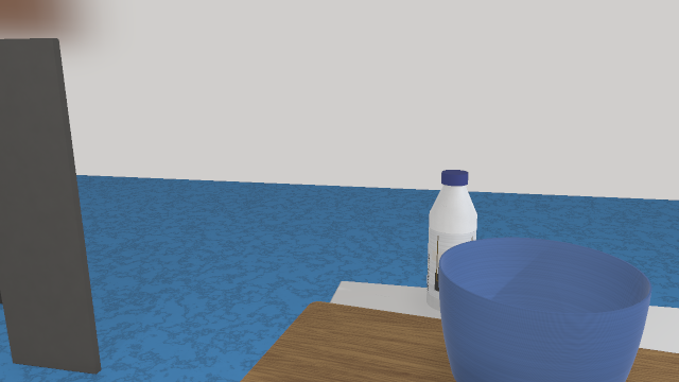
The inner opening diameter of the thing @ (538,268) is 0.171 m.
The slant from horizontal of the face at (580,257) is 89°.
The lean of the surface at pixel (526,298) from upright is 10°.
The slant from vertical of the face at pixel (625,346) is 6°.
